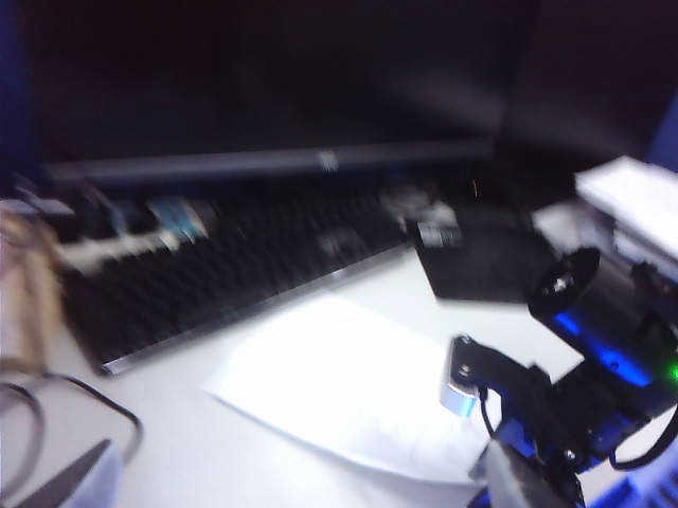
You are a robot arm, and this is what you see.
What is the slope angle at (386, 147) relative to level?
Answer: around 86°
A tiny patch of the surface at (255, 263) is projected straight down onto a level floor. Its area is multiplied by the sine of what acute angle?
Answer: around 85°
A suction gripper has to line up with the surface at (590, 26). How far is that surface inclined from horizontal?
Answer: around 87°
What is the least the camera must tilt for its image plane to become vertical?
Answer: around 35°
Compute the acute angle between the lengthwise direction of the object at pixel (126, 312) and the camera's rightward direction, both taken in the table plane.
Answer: around 40°
